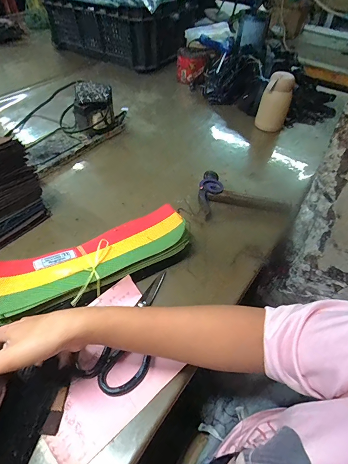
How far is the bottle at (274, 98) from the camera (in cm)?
76.6
